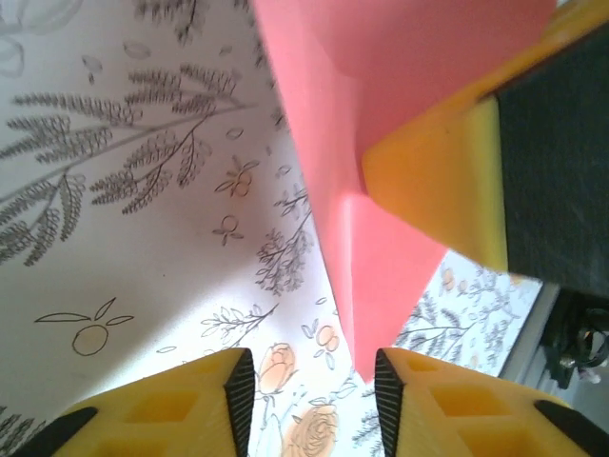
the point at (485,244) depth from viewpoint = 0.072 metres
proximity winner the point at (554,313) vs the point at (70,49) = the point at (70,49)
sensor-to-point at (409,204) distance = 0.086 metres
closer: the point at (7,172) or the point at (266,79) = the point at (7,172)
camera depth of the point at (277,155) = 0.138 metres
